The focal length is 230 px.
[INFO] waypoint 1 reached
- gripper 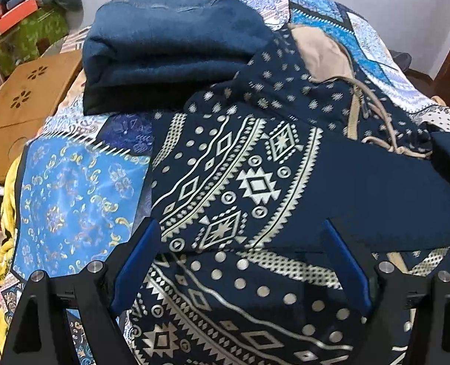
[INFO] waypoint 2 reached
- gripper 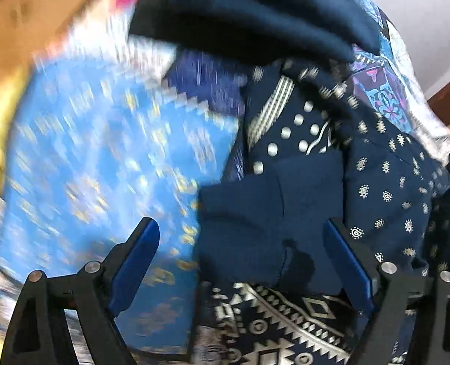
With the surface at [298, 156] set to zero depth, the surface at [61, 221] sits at -46mm.
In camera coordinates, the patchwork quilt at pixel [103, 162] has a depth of 133mm.
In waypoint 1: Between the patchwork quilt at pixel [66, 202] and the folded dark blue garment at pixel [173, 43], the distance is 207mm.
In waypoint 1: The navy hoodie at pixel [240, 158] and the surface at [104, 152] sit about 162mm from each other.
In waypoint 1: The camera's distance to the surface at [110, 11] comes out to 199mm.
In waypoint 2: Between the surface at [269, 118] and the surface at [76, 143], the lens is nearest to the surface at [76, 143].
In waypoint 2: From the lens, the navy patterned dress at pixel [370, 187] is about 160mm away.
